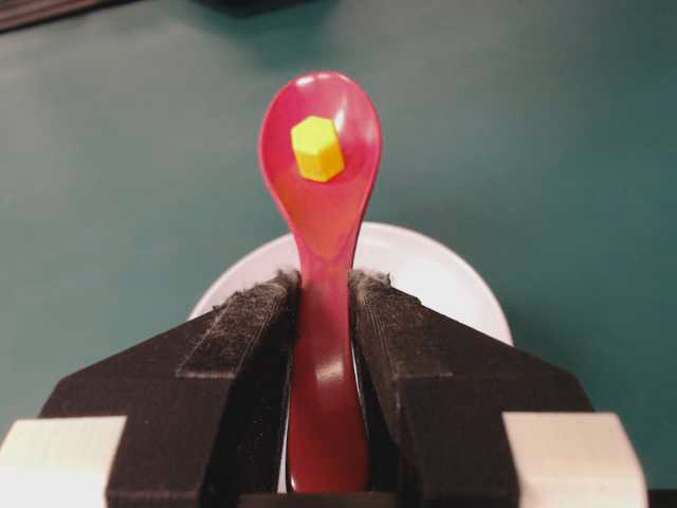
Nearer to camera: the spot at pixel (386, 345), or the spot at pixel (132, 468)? the spot at pixel (132, 468)
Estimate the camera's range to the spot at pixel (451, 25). 0.515 m
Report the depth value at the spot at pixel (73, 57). 0.573 m
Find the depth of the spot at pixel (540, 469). 0.075 m
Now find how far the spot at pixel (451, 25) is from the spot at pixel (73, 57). 0.310 m
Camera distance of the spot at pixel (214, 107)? 0.506 m
